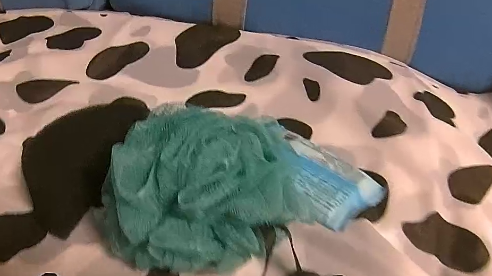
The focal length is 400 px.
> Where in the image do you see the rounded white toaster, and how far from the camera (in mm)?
This photo doesn't show any rounded white toaster.
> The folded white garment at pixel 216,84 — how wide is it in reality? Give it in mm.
I can't answer that: there isn't a folded white garment in the photo.
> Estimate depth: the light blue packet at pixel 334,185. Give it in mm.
303 millimeters
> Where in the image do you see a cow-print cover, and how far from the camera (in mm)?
391,269, 249 millimeters
